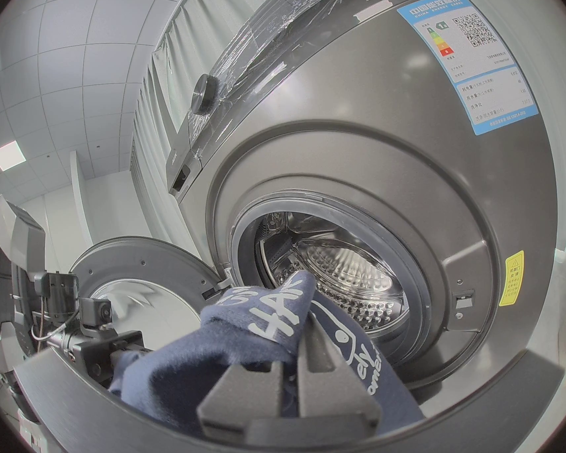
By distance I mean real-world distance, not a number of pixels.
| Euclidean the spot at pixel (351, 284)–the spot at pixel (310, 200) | 17.2 in. |
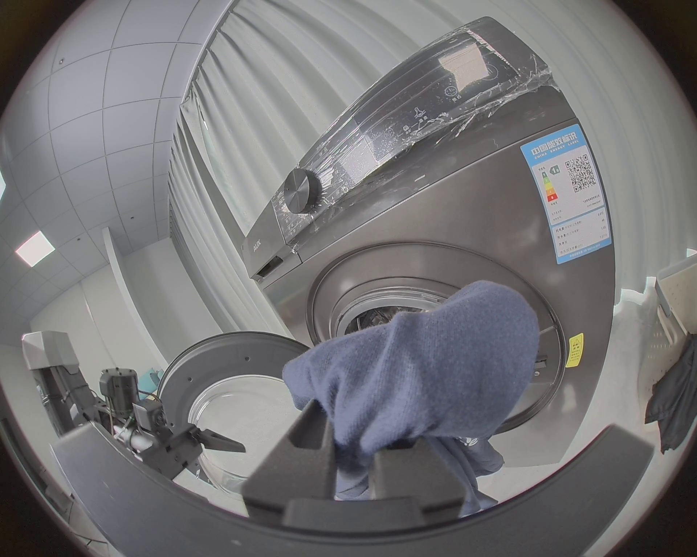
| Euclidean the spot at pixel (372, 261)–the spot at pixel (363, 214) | 2.4 in. |
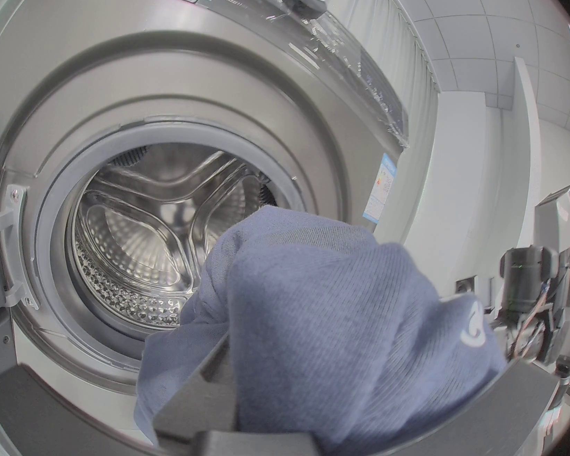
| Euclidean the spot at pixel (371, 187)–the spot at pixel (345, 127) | 4.3 in. |
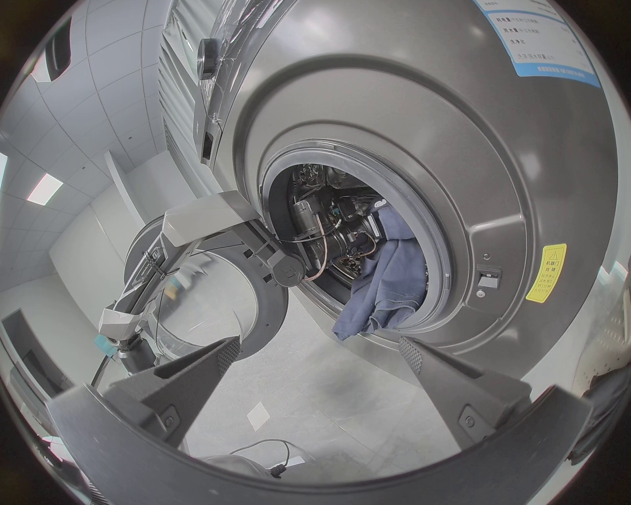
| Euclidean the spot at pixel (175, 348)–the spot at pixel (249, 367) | 18.2 in. |
